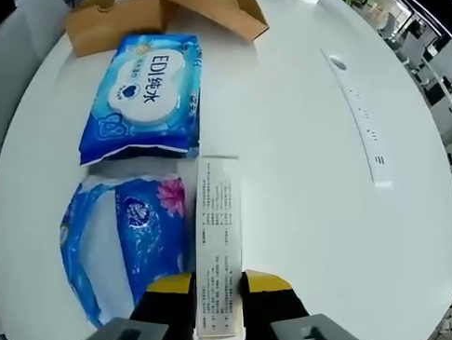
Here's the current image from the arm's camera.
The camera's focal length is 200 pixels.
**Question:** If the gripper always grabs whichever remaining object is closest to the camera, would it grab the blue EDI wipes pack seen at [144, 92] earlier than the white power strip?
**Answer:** yes

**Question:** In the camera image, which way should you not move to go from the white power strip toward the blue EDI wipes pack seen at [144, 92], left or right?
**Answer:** right

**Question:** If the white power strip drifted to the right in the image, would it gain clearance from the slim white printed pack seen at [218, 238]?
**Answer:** yes

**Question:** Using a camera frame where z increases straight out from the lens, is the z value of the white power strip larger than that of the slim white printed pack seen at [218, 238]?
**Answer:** yes

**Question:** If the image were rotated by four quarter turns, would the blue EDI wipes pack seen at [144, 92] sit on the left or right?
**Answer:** left

